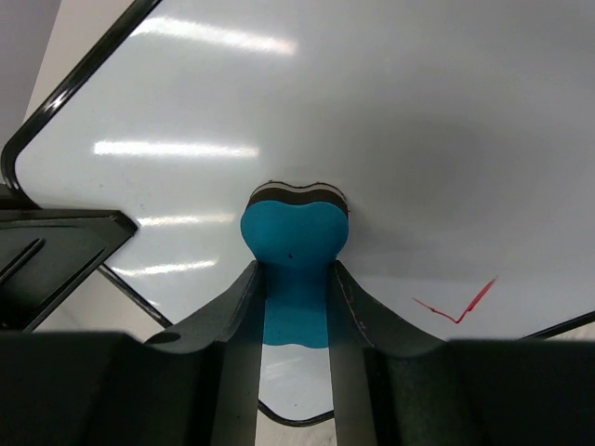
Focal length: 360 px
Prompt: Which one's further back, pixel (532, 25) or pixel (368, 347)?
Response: It would be pixel (532, 25).

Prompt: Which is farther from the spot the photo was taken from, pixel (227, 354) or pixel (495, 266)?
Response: Pixel (495, 266) is the farther one.

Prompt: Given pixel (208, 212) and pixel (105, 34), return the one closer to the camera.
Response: Pixel (105, 34) is nearer.

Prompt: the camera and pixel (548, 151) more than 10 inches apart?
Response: no

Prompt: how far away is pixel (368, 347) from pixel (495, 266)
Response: I get 4.4 inches.

